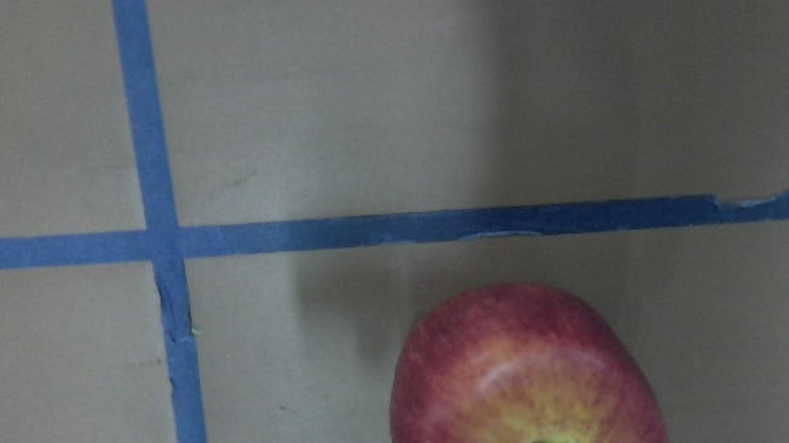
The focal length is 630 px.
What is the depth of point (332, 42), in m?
0.184
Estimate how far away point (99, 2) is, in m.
0.180
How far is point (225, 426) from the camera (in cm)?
20.7
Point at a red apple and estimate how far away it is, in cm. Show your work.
Pixel: (527, 428)
Opposite edges: (391, 428), (664, 428)
Apparent size = 664 − 391 = 273 px
Actual size ≈ 7.1 cm
Distance from the camera = focal length × actual size / apparent size = 630 × 7.1 / 273 = 16.4 cm
